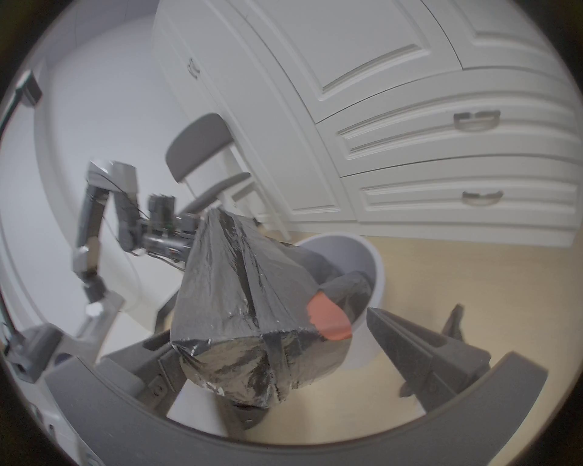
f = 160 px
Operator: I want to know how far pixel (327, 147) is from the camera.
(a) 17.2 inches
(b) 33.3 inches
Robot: (a) 17.2 inches
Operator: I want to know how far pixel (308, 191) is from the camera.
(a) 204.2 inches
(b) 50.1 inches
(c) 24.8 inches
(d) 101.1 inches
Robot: (c) 24.8 inches
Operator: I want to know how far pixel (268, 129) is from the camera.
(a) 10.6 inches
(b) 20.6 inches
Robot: (b) 20.6 inches
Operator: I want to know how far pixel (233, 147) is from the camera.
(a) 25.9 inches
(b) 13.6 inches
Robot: (a) 25.9 inches
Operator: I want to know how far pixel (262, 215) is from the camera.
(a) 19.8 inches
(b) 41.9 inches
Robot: (b) 41.9 inches
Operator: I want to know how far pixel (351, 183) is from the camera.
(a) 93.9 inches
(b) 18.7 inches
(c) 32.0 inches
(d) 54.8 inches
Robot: (b) 18.7 inches
